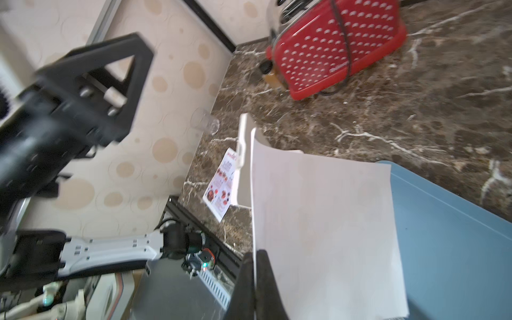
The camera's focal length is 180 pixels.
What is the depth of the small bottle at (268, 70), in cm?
51.7
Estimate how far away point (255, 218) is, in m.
0.109
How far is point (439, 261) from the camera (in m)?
0.284
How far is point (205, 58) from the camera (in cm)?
82.5
